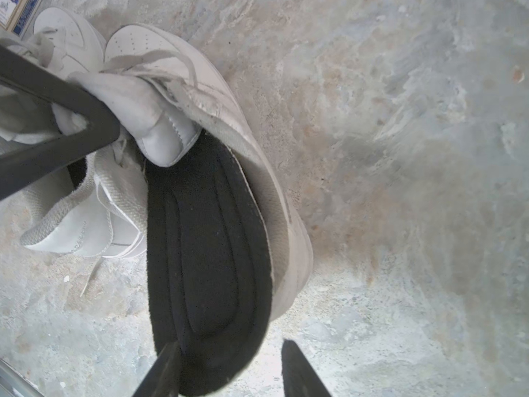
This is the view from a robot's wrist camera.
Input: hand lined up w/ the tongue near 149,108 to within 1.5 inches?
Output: no
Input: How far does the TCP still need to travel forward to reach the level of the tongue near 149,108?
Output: approx. 3.1 inches
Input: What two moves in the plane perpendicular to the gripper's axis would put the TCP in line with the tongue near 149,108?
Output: left by 1.8 inches, up by 2.9 inches
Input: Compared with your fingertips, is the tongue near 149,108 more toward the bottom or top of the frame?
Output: top
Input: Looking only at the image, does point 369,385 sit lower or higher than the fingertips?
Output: lower
